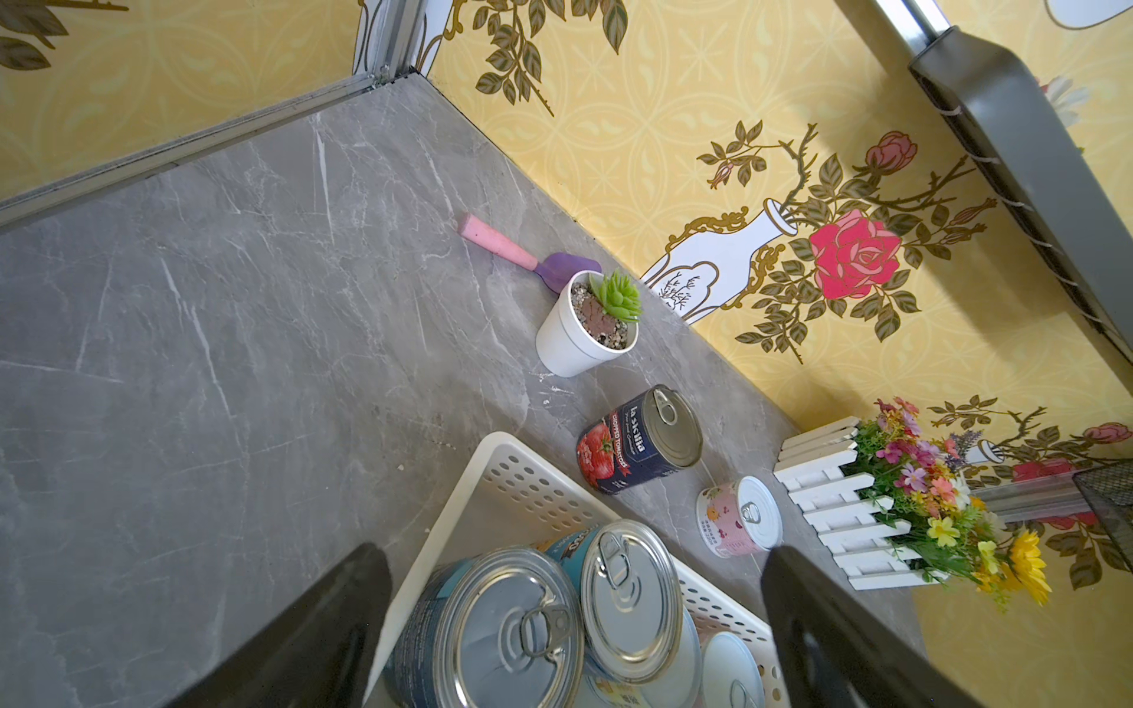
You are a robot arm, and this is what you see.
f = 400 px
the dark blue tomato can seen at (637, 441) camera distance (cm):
35.0
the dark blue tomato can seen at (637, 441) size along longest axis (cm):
12.4
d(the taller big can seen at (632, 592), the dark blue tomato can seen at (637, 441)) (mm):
117
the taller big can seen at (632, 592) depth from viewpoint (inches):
10.2
